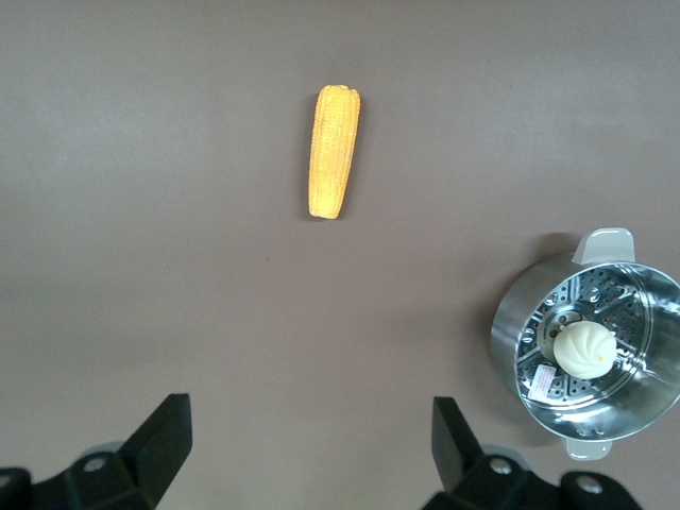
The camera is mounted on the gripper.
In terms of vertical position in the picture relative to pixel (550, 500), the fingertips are further up.
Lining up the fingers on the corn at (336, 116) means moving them 6 mm right and 183 mm up.
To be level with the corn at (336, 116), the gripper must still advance 328 mm.
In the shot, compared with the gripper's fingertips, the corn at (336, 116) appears higher.
